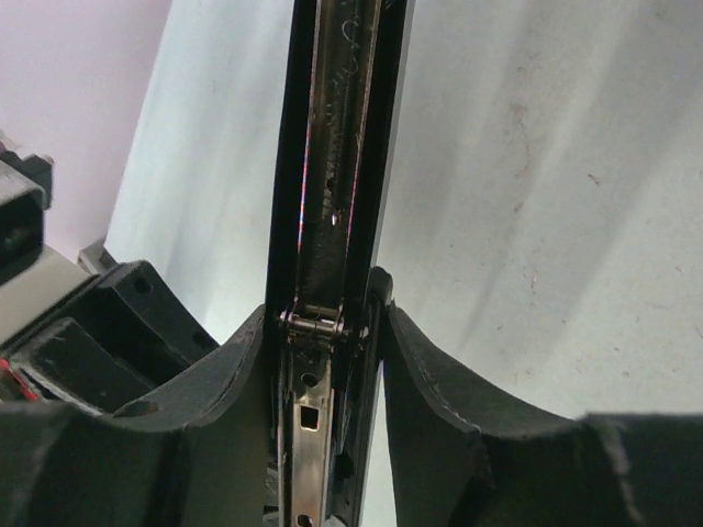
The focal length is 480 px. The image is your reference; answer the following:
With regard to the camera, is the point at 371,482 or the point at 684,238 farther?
the point at 371,482

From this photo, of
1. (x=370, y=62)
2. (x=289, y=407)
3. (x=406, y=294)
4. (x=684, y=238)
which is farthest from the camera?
(x=406, y=294)

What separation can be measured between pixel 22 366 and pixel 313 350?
10.3cm

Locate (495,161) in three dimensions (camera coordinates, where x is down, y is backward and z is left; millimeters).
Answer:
(-55, -259, -78)

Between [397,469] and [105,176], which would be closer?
[397,469]

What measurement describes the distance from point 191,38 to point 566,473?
58.7 cm

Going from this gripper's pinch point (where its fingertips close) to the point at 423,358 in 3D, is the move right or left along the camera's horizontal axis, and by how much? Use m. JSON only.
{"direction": "right", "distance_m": 0.022}

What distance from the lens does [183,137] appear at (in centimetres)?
50.9

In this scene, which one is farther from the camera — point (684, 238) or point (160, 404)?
point (684, 238)

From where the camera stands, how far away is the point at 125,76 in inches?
24.99

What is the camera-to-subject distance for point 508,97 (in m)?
0.258

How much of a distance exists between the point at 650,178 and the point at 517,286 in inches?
2.96

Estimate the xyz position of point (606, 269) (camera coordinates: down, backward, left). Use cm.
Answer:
(0.3, -21.6, -11.5)

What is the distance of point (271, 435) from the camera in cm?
13.0

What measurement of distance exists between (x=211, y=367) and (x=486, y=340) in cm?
18.7

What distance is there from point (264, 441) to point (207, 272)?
0.359 m

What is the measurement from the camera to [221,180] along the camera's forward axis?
445 millimetres

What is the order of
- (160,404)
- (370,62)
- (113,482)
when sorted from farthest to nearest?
(370,62)
(160,404)
(113,482)

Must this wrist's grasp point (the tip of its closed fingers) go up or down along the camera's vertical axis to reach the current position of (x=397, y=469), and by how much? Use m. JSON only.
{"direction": "down", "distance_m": 0.032}

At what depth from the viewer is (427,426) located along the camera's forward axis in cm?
7.8

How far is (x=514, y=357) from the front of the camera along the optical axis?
0.240m

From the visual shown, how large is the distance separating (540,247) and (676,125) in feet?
0.247

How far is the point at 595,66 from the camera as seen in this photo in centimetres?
23.0

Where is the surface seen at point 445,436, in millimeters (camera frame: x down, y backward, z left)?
(24, -67, -13)

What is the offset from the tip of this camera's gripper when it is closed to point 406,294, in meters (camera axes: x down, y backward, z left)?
(0.002, -0.139, -0.040)

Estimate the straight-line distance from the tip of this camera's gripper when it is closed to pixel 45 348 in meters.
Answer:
0.096

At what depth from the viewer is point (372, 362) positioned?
0.436 feet
